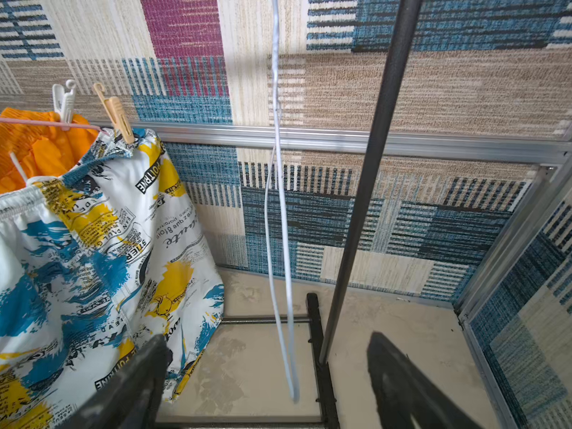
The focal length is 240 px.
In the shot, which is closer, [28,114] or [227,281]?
[28,114]

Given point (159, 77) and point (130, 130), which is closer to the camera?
point (130, 130)

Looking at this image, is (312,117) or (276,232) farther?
(276,232)

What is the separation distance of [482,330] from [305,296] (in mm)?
404

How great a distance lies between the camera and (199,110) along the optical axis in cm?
47.0

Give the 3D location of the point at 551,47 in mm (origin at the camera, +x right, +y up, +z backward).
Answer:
(361, 213, -359)

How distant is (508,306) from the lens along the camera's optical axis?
0.527 metres

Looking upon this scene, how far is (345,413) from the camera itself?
1.469ft

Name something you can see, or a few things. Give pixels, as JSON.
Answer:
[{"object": "white hanger", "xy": [275, 74]}]

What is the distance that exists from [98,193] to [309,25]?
386 mm

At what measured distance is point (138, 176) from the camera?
356mm

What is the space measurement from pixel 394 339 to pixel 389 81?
525mm

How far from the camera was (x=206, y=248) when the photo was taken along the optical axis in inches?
20.86

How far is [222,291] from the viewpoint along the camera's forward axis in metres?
0.598

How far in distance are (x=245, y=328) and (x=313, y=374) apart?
172 mm

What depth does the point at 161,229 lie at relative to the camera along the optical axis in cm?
44.5

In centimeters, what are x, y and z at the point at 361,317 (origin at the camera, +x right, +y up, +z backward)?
(17.7, -23.0, -59.5)

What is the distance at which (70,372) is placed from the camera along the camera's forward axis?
0.359 meters
